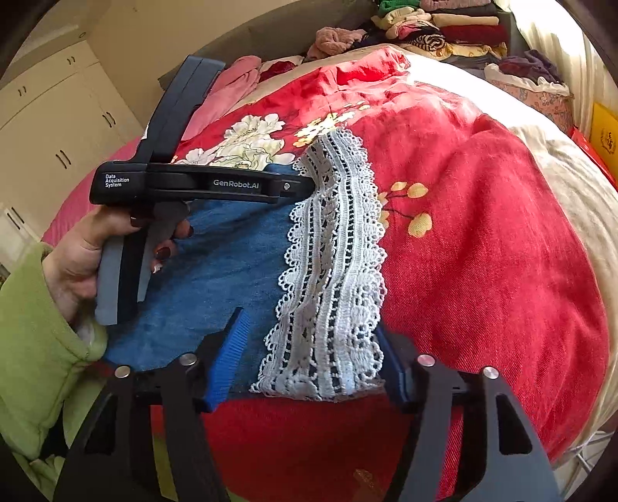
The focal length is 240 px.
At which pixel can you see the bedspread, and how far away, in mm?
[482, 231], 106 mm

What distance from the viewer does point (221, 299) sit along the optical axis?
15.9cm

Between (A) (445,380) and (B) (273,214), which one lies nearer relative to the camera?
(A) (445,380)

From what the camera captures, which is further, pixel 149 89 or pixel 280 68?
pixel 149 89

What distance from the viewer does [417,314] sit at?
103 mm

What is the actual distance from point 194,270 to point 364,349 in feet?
0.516

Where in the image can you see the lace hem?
(331, 270)

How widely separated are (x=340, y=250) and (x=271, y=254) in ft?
0.184

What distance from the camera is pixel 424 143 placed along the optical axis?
176 mm

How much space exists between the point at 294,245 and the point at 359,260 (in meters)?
0.053

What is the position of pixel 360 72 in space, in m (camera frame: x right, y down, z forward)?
(0.109, -0.365, 0.364)

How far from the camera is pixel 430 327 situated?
0.316 feet

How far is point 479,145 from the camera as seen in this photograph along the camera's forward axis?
147 millimetres

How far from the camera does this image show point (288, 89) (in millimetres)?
418

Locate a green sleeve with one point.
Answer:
[35,348]

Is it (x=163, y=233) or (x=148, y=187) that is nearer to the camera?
(x=148, y=187)

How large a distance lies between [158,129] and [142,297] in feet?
0.418

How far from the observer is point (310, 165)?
187 mm

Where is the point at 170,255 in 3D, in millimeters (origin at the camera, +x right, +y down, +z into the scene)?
(-106, 1, 162)

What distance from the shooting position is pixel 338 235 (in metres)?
0.131
